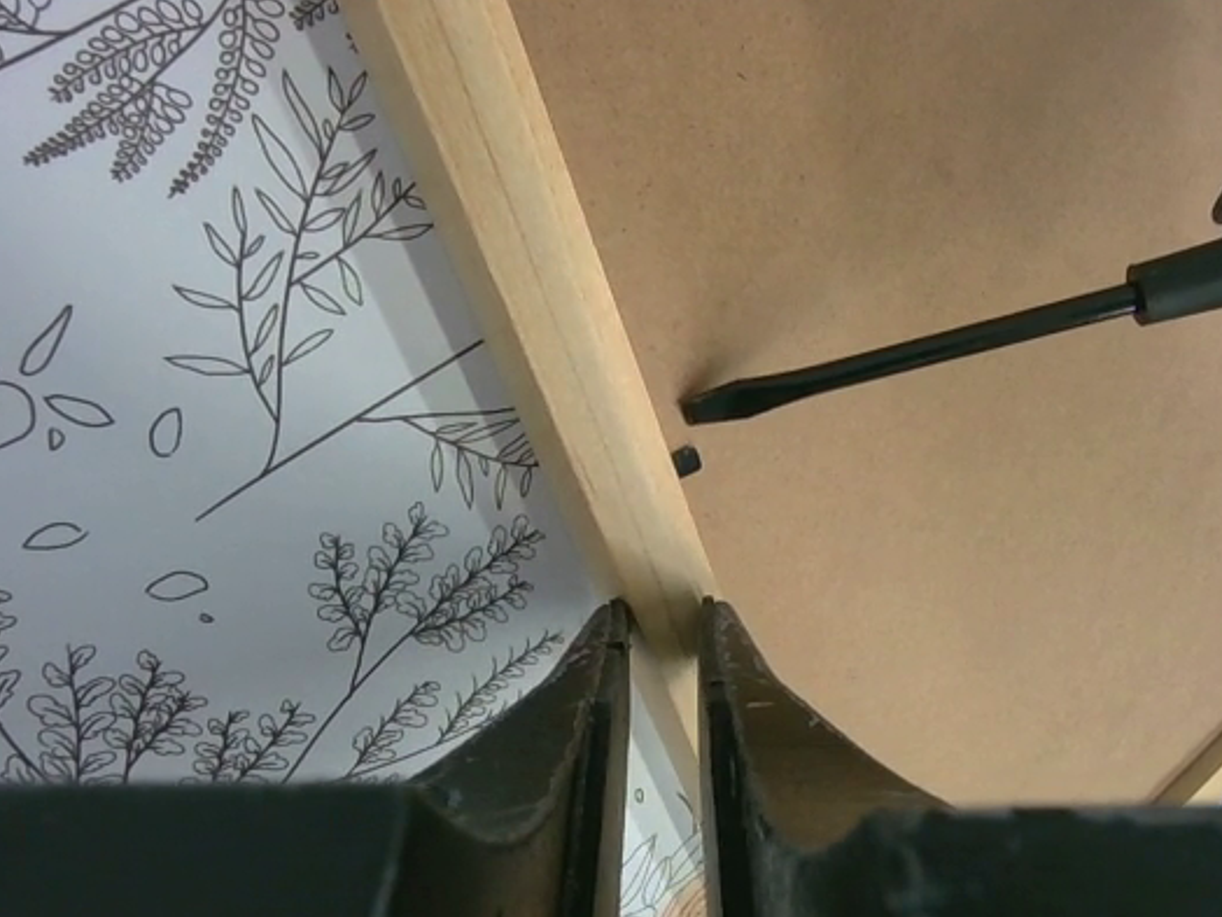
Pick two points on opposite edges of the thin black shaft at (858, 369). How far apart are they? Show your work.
True span ≈ 6.7 cm
Opposite edges: (685, 413), (1139, 299)
Apparent span = √((1139 − 685)² + (413 − 299)²) = 468 px
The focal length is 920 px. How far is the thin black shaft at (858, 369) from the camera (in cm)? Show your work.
Depth = focal length × true span ÷ apparent span = 920 × 6.7 ÷ 468 = 13.2 cm
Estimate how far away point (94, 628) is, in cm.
11.6
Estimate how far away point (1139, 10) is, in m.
0.175
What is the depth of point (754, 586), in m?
0.164
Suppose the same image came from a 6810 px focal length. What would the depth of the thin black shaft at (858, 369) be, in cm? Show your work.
Depth = focal length × true span ÷ apparent span = 6810 × 6.7 ÷ 468 = 97.5 cm
